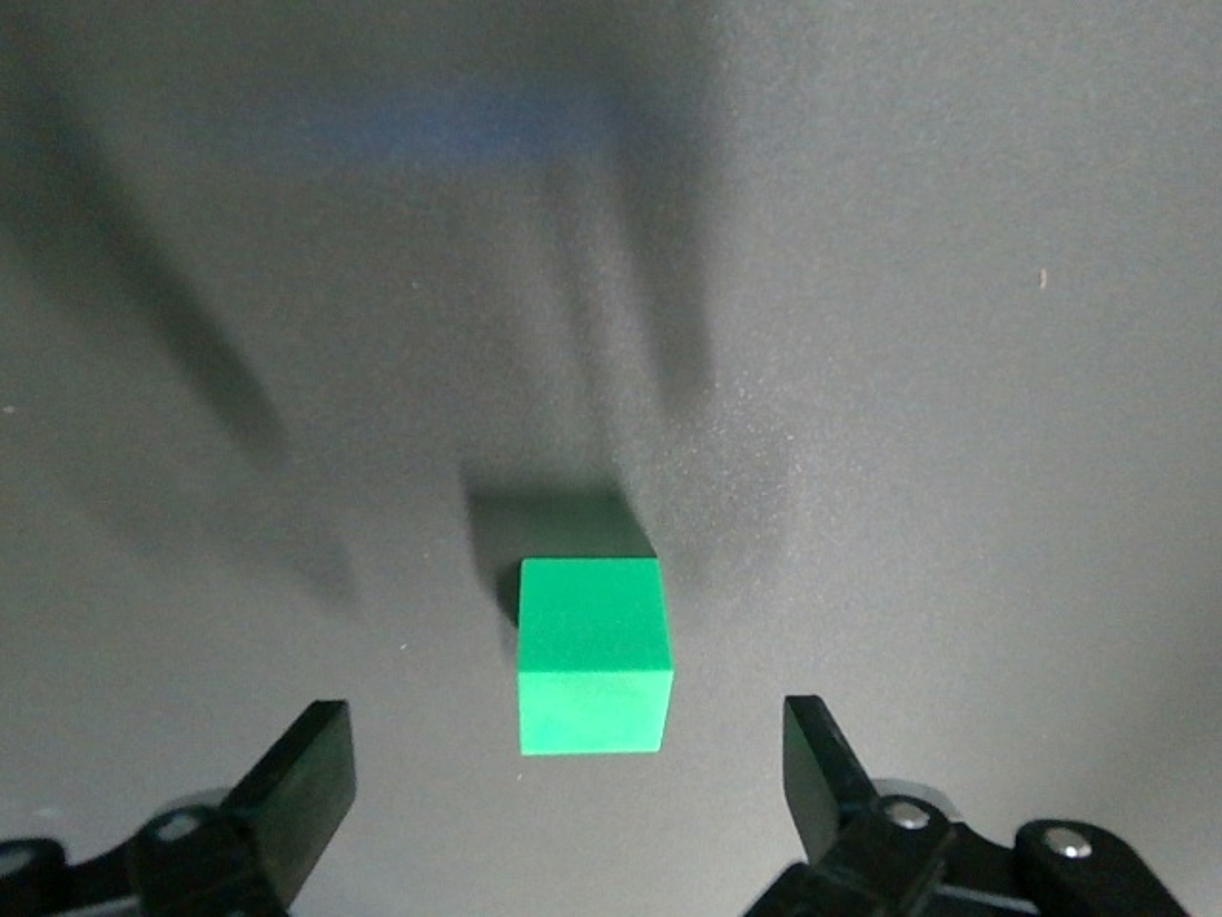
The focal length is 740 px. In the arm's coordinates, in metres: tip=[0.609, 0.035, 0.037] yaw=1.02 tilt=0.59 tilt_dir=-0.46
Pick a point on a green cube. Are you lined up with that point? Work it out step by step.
Green cube: pixel (594, 656)
Where the gripper would land: (569, 709)
Error right in the image ≈ 0.007 m
Error up in the image ≈ 0.012 m
Image right, in the arm's axes = (cos(yaw), sin(yaw)) = (cos(1.02), sin(1.02)) = (0.523, 0.852)
Image up, in the arm's axes = (-sin(yaw), cos(yaw)) = (-0.852, 0.523)
Move = error right × image right + error up × image up = 0.007 × (0.523, 0.852) + 0.012 × (-0.852, 0.523) = (-0.007, 0.012) m
New position = tip + move = (0.609, 0.035) + (-0.007, 0.012) = (0.602, 0.047) m
Length of the move = √((-0.007)² + 0.012²) = 0.014 m
Lined up (within 0.02 m)? 0.014 < 0.02, so yes
